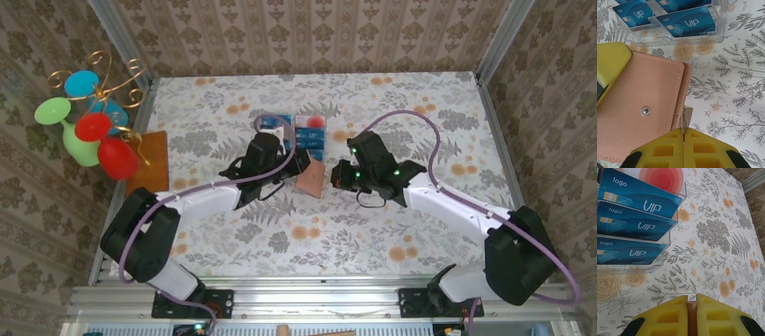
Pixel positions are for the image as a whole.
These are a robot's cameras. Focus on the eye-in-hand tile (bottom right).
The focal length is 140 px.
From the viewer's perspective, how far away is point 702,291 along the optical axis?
0.917 feet

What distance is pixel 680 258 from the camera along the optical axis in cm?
26.6

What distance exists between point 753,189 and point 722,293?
596 mm

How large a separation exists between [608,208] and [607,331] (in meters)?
0.14

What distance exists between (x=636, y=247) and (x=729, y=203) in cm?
43.3

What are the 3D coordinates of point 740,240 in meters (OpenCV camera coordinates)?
(0.210, -0.042, 0.466)

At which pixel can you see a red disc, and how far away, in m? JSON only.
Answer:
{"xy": [666, 176], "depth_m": 0.156}

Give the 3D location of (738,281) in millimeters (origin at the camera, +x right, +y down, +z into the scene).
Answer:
(168, 85, 383)

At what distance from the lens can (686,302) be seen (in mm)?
79

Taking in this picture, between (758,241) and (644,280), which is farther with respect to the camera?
(758,241)

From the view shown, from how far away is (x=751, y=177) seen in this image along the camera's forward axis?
627 millimetres

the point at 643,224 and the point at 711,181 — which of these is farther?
the point at 711,181

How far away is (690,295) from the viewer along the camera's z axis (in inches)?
10.10

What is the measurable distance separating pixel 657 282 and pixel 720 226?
263mm

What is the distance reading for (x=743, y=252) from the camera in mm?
456

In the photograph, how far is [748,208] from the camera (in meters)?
0.61

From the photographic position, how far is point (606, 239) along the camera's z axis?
14.2cm

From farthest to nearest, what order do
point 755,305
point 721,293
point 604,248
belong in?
point 755,305, point 721,293, point 604,248
